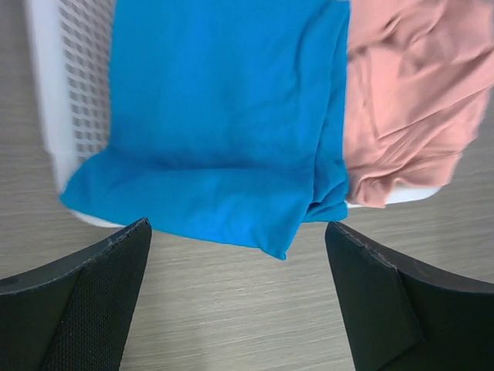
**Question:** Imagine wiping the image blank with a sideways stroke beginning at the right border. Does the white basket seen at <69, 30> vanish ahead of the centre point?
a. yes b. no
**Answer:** b. no

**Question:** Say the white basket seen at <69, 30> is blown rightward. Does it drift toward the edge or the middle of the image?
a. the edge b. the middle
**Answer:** b. the middle

